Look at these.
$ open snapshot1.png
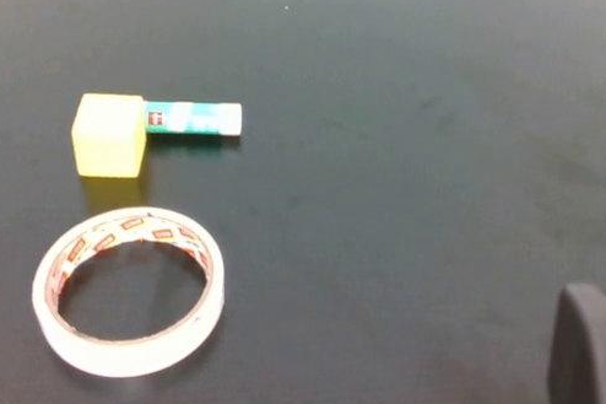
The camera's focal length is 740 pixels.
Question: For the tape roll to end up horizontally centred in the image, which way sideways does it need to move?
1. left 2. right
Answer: 2. right

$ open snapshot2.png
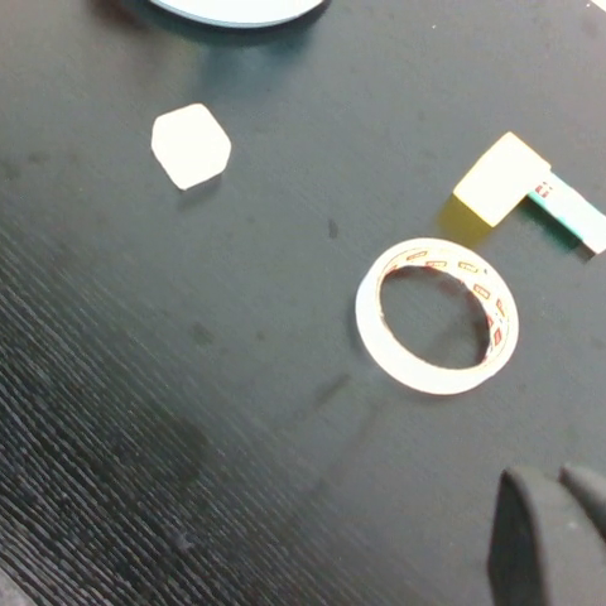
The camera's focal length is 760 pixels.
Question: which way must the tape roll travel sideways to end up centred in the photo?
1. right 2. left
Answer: 2. left

